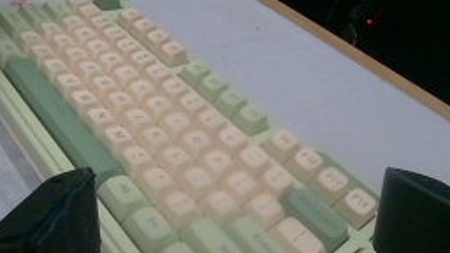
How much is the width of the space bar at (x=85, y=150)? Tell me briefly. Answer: Width-wise, the space bar at (x=85, y=150) comes in at 0.017 m.
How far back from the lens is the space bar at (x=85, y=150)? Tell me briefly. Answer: From where the picture was taken, the space bar at (x=85, y=150) is about 0.199 m away.
